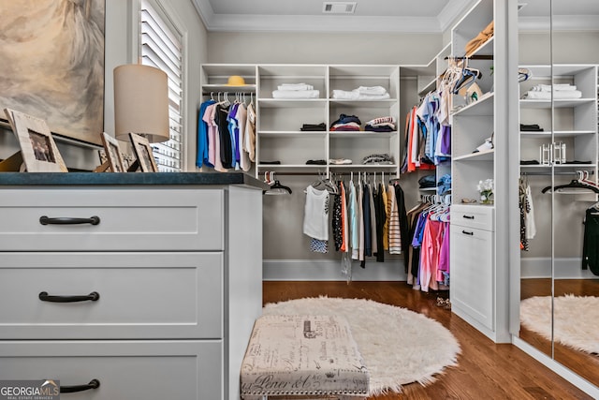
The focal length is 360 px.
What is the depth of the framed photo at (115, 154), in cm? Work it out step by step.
Edges: (106, 132), (117, 172)
True size ≈ 15.5 cm
Size in the image = √((117 − 106)² + (172 − 132)²) = 41 px
Depth = focal length × true size / size in the image = 360 × 15.5 / 41 = 136.1 cm
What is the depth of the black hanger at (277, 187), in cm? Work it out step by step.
Edges: (262, 191), (292, 191)
True size ≈ 32.5 cm
Size in the image = 292 − 262 = 30 px
Depth = focal length × true size / size in the image = 360 × 32.5 / 30 = 390.0 cm
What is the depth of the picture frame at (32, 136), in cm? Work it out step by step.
Edges: (4, 109), (67, 171)
True size ≈ 26.2 cm
Size in the image = √((67 − 4)² + (171 − 109)²) = 88 px
Depth = focal length × true size / size in the image = 360 × 26.2 / 88 = 107.2 cm
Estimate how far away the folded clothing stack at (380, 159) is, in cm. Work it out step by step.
Edges: (362, 160), (393, 159)
True size ≈ 33.9 cm
Size in the image = √((393 − 362)² + (160 − 159)²) = 31 px
Depth = focal length × true size / size in the image = 360 × 33.9 / 31 = 393.7 cm
